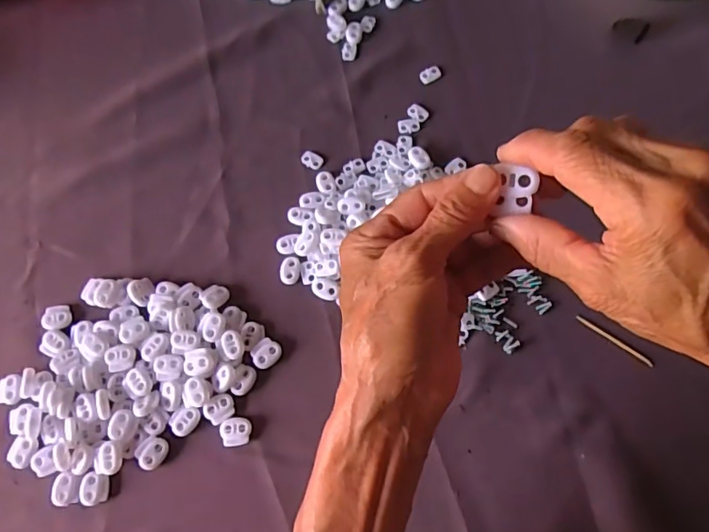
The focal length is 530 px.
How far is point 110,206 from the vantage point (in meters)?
0.452

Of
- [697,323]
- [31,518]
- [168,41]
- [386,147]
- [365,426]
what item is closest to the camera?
[697,323]

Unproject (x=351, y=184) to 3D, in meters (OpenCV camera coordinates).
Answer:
(-0.002, -0.069, 0.446)

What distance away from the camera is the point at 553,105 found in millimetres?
473

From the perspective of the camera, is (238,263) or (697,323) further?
(238,263)

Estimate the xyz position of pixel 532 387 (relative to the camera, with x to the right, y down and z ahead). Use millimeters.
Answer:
(131, 89, 390)

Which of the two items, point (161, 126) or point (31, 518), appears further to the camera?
point (161, 126)

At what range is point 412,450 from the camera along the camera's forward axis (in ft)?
0.764

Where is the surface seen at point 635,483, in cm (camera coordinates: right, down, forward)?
(19.1, 14.8, 36.1)

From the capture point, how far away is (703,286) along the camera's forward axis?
0.609ft

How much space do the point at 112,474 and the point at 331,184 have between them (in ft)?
0.893

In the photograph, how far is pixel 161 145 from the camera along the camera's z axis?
46.8 centimetres

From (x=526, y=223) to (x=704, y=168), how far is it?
66 millimetres

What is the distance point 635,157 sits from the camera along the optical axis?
195mm

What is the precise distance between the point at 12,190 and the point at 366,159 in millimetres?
307

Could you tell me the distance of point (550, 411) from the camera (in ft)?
1.257

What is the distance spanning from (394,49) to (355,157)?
12.1cm

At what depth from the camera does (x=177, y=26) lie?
0.511 metres

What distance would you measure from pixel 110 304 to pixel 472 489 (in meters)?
0.302

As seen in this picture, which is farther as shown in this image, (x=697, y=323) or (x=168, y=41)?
(x=168, y=41)

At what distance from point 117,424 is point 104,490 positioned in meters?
0.045

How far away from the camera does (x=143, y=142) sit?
472mm

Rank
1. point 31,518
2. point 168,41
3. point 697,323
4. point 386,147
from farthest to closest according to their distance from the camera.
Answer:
1. point 168,41
2. point 386,147
3. point 31,518
4. point 697,323
